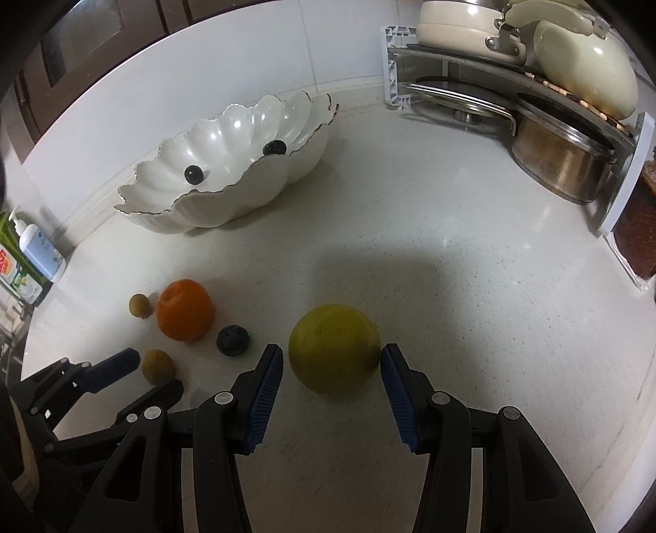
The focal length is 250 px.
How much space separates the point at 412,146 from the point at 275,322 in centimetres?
27.5

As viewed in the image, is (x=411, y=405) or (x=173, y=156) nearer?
(x=411, y=405)

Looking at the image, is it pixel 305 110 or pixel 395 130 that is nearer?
pixel 305 110

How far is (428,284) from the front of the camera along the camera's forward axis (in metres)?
0.17

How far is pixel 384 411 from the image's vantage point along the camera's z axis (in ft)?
0.41

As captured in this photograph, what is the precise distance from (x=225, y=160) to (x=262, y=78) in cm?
16.4

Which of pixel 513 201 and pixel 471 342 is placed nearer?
pixel 471 342

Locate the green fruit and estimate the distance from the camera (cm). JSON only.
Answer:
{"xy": [332, 347], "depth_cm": 10.9}

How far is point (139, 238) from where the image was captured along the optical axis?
26.5cm

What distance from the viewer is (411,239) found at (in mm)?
194

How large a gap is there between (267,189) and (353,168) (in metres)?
0.12

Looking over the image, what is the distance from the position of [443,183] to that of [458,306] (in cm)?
14.5

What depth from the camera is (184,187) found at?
29.3cm

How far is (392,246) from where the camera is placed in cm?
19.2

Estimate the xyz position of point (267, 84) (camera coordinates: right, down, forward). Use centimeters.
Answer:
(-10.9, -33.2, 31.8)

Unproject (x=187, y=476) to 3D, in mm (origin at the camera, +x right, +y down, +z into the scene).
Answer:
(-96, 128, 108)

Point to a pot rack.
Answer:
[513,81]

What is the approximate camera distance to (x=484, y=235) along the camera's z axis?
18.6cm

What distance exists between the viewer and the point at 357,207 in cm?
22.4
